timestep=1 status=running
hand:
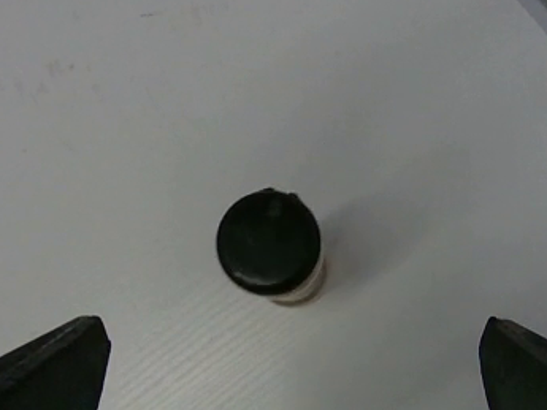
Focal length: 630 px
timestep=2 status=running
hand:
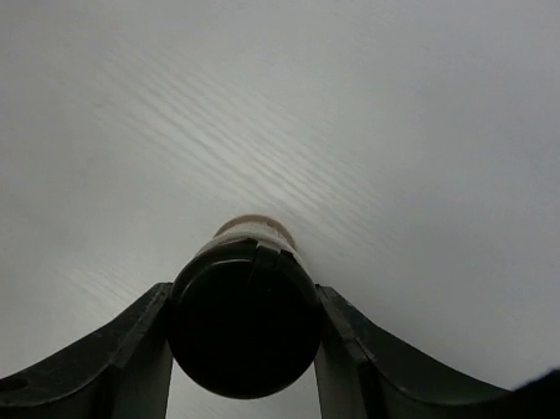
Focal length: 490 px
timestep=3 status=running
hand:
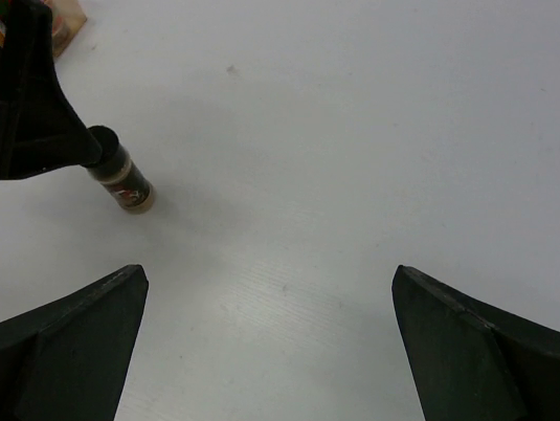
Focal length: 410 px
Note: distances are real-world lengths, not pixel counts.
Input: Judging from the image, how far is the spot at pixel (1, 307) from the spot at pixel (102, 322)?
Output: 14.3 in.
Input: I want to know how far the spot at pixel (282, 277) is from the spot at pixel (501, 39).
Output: 15.1 in.
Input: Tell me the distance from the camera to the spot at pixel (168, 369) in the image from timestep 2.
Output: 5.1 in.
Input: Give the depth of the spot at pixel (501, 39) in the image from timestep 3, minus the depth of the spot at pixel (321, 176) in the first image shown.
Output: 5.6 in.
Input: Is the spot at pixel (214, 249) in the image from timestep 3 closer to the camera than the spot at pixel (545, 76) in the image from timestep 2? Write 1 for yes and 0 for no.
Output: 0
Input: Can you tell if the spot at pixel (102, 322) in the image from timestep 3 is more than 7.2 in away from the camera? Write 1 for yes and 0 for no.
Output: 0
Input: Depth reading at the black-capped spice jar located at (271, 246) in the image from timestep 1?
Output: 9.4 in.
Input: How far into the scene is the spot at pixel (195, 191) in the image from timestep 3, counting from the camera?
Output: 17.0 in.
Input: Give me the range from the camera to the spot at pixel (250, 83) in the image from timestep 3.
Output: 19.1 in.
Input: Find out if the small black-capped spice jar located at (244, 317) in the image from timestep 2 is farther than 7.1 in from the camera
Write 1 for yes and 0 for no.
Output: 0
